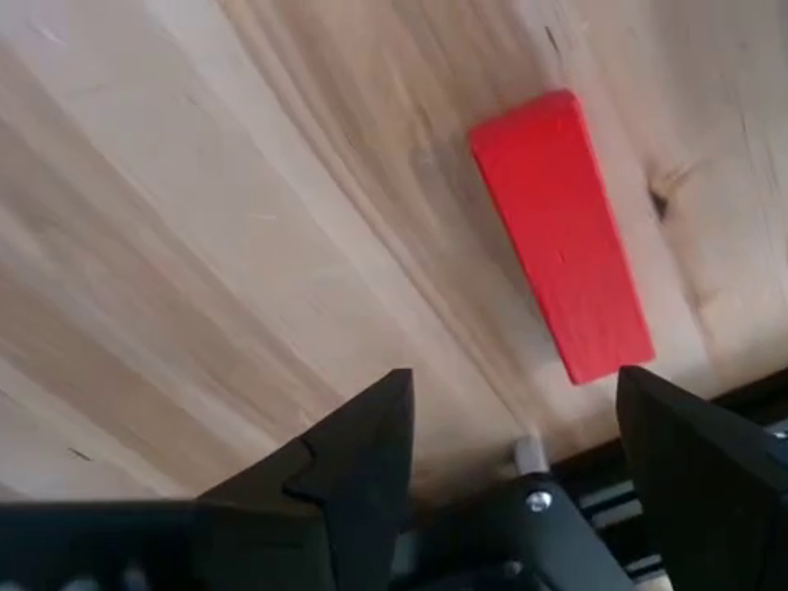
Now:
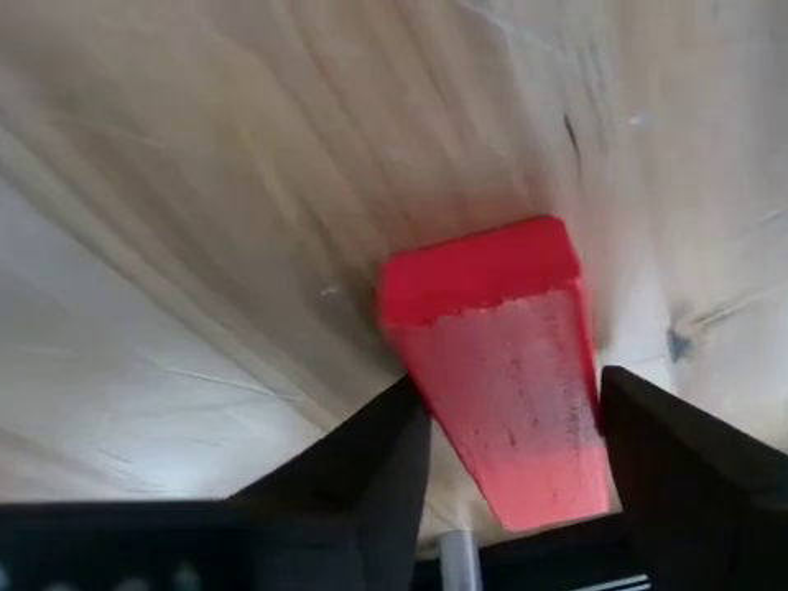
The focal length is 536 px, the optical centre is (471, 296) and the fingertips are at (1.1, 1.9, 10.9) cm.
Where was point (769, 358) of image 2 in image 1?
[733, 215]
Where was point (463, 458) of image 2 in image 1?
[535, 290]
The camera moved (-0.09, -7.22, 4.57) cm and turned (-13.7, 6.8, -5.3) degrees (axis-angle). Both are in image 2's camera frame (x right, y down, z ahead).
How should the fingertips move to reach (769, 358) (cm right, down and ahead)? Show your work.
In image 1: (733, 215)
Lens distortion: small
Without the rotation = (733, 215) rotated by (13.7, -6.8, 5.3) degrees = (683, 107)
Disparity in y = 107 - 358 = -251 px
Pixels from centre = 107 - 296 = -189 px
Depth = (focal length × move down - pixels from centre × move ahead) / disparity = (536 × (-7.22) - (-189) × 4.57) / (-251) = (-3869.92 - (-863.73)) / (-251) = -3006.19 / (-251) = 12.0 cm
Right of the camera = (x - centre x) × depth / focal length = (769 - 471) × 12.0 / 536 = 6.7 cm
Down from the camera = (y - centre y) × depth / focal length = (358 - 296) × 12.0 / 536 = 1.4 cm
From the fingertips = (right, down, depth) - fingertips = (6.7, 1.4, 12.0) - (1.1, 1.9, 10.9) = (5.6, -0.5, 1.1) cm
Between the fingers? no
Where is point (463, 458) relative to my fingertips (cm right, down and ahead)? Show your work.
In image 1: (535, 290)
Lens distortion: small
Without the rotation = (535, 290) rotated by (13.7, -6.8, 5.3) degrees = (478, 163)
Disparity in y = 163 - 458 = -295 px
Pixels from centre = 163 - 296 = -133 px
Depth = (focal length × move down - pixels from centre × move ahead) / disparity = (536 × (-7.22) - (-133) × 4.57) / (-295) = (-3869.92 - (-607.81)) / (-295) = -3262.11 / (-295) = 11.1 cm
Right of the camera = (x - centre x) × depth / focal length = (463 - 471) × 11.1 / 536 = -0.2 cm
Down from the camera = (y - centre y) × depth / focal length = (458 - 296) × 11.1 / 536 = 3.4 cm
From the fingertips = (right, down, depth) - fingertips = (-0.2, 3.4, 11.1) - (1.1, 1.9, 10.9) = (-1.3, 1.5, 0.2) cm
Between the fingers? maybe
